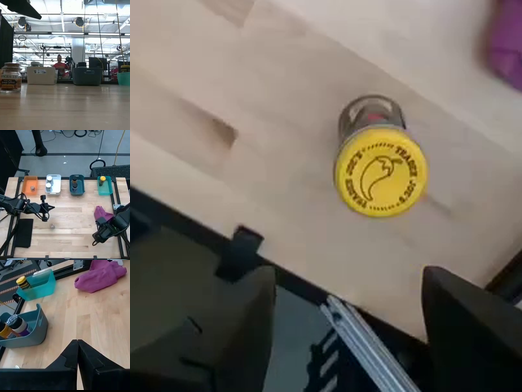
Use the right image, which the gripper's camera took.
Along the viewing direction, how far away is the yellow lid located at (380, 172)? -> 22.0 cm.
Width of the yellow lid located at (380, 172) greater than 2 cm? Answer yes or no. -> Yes.
